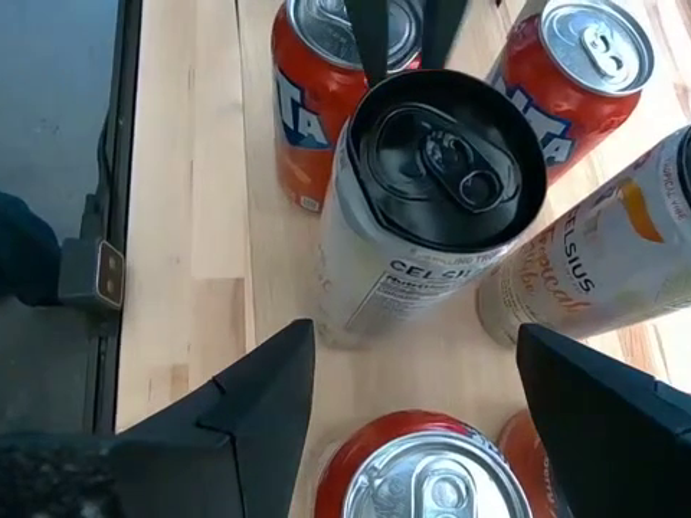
Operator: From the camera's view, which of right or left makes the statement 'the dark-topped can @ (438,189) lies to the ___ of the red can @ (572,71)' untrue?
Robot: Right.
Operator: Pushed sideways the long way to the frame's border, which border does the orange can @ (521,446) hit, left or right?
Robot: Left.
Operator: If this image were rotated a full 360 degrees, on which side of the red can @ (572,71) would the dark-topped can @ (438,189) be, left or right?
Robot: Left.
Operator: Moving at the same steady speed straight from the camera, which could the gripper reach first, the dark-topped can @ (438,189) or the red can @ (572,71)?
Robot: The dark-topped can.
Operator: In top-left-origin pixel coordinates, would checking whether the y of the red can @ (572,71) exceeds the y of the dark-topped can @ (438,189) return true?
Robot: No.
Operator: If the dark-topped can @ (438,189) were perfectly sharp in this shot, would any blur on the orange can @ (521,446) come from it being in front of the focus or behind the focus?
Robot: Behind the focus.
